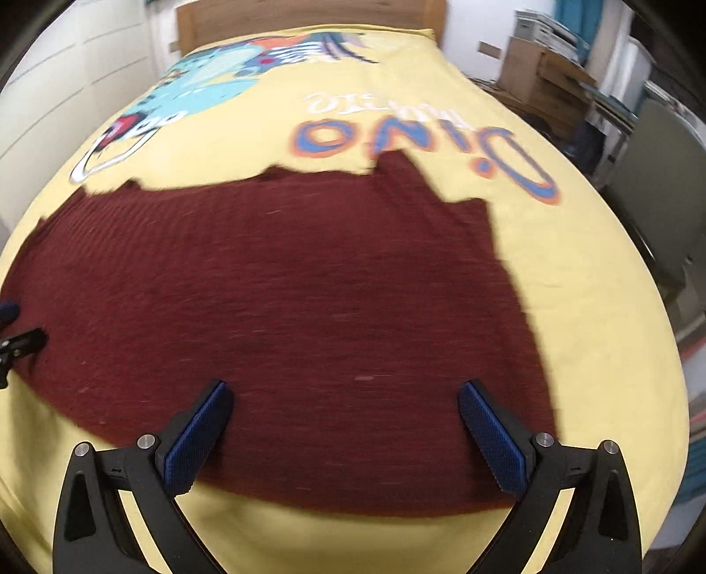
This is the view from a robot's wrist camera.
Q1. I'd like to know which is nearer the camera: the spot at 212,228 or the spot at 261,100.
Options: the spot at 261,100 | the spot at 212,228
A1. the spot at 212,228

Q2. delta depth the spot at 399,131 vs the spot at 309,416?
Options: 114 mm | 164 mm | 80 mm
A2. 164 mm

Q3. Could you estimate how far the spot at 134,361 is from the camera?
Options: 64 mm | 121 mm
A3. 121 mm

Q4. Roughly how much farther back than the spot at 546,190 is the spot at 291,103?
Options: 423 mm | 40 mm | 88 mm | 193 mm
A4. 88 mm

